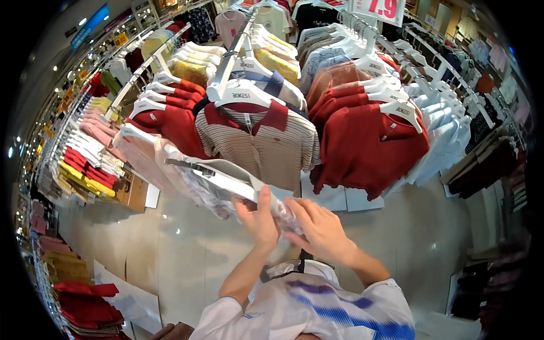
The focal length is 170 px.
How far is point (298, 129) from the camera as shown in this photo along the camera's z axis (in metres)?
0.458

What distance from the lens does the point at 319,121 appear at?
0.528 metres

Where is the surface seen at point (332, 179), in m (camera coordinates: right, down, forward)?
(0.261, 0.031, 0.769)

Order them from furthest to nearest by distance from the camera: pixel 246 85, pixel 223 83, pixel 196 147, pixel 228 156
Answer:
1. pixel 228 156
2. pixel 196 147
3. pixel 246 85
4. pixel 223 83

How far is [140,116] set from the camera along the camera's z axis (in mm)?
512

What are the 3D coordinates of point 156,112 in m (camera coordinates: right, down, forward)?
(-0.448, -0.227, 0.517)

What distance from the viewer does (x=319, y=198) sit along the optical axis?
169.1 cm

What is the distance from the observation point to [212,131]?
0.589 metres

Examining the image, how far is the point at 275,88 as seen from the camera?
1.737ft

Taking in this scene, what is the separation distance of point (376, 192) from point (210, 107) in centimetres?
87.9

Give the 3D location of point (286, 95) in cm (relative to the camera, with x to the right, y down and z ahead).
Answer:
(3.5, -25.7, 53.5)

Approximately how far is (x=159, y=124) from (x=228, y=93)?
1.227ft

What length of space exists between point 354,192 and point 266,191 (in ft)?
5.079

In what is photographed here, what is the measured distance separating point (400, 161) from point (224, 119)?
0.684 metres

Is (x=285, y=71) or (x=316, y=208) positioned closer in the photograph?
(x=316, y=208)

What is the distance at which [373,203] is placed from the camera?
155.8 centimetres

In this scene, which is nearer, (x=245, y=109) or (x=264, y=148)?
(x=245, y=109)

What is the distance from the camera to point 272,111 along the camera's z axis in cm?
42.9

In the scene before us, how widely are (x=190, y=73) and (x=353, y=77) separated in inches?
26.79

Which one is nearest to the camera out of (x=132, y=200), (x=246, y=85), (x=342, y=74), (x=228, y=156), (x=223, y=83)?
(x=223, y=83)

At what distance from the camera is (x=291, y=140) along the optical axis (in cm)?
51.8

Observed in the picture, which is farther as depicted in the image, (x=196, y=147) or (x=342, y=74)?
(x=196, y=147)

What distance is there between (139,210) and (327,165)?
2.057 metres
